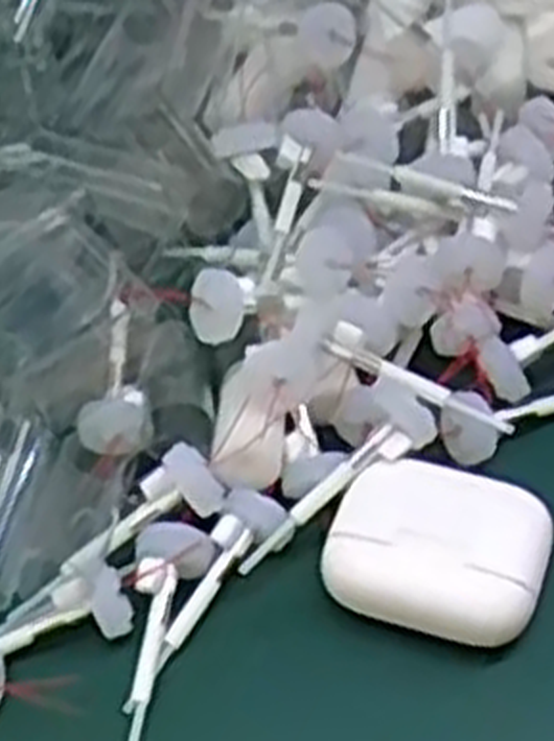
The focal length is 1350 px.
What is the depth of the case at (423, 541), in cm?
36.4
